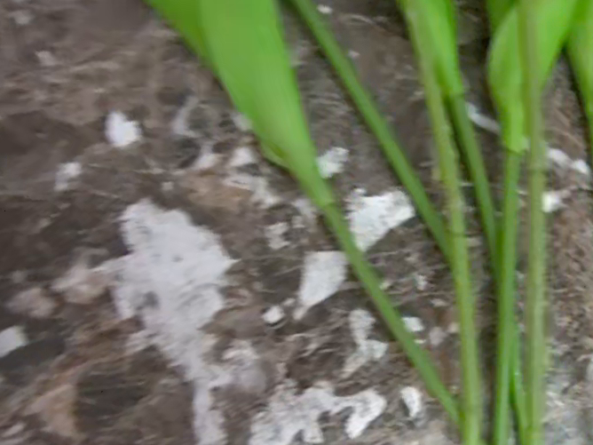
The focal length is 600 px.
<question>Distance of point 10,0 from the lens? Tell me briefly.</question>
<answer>Point 10,0 is at a depth of 21.4 cm.</answer>
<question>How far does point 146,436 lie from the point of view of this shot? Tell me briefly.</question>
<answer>Measured from the camera, point 146,436 is 19.2 cm away.</answer>
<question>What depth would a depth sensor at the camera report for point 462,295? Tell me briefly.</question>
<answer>In camera coordinates, point 462,295 has a depth of 18.7 cm.</answer>
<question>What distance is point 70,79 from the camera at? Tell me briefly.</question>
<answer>Point 70,79 is at a depth of 20.9 cm.</answer>
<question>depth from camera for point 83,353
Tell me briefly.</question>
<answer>The distance between the lens and point 83,353 is 19.7 cm.</answer>
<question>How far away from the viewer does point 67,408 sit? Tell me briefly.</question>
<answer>From the lens, point 67,408 is about 19.5 cm away.</answer>
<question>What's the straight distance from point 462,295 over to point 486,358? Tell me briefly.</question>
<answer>The distance from point 462,295 to point 486,358 is 2.2 cm.</answer>
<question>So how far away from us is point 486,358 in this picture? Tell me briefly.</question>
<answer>Point 486,358 lies at roughly 18.5 cm from the camera.</answer>
